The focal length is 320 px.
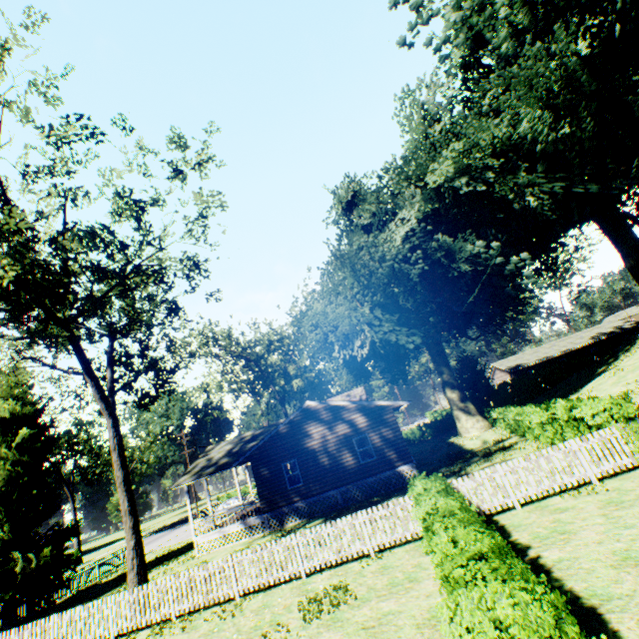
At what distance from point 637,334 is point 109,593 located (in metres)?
41.0

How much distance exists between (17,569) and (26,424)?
28.5 ft

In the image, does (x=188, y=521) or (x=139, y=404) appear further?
(x=188, y=521)

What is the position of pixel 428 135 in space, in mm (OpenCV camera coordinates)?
(8517, -14351, 24891)

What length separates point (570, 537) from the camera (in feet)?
25.4

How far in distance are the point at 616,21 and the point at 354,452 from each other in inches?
998

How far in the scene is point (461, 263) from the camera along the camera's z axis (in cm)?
2095

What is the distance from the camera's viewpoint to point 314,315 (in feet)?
92.4

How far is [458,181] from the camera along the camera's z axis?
2173 centimetres

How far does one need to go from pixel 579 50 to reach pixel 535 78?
2.67m

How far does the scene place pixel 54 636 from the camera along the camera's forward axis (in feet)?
39.4

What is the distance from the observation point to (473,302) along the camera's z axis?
77.7ft

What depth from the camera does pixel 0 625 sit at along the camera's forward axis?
62.4ft

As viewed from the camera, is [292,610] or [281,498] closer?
[292,610]

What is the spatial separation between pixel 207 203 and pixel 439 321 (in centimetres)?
1777

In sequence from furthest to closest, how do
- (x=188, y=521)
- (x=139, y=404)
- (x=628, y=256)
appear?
1. (x=188, y=521)
2. (x=628, y=256)
3. (x=139, y=404)

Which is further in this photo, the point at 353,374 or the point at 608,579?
the point at 353,374

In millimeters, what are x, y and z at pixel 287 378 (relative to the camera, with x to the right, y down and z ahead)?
(-4297, 7867, 42312)

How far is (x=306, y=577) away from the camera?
35.9 ft

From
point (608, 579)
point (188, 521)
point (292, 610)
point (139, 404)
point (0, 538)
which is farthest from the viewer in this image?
point (188, 521)

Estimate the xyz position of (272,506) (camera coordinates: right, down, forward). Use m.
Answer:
(-3.05, 12.04, 20.55)

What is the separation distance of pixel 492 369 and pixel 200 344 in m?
50.8

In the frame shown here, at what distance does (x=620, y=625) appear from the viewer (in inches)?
193
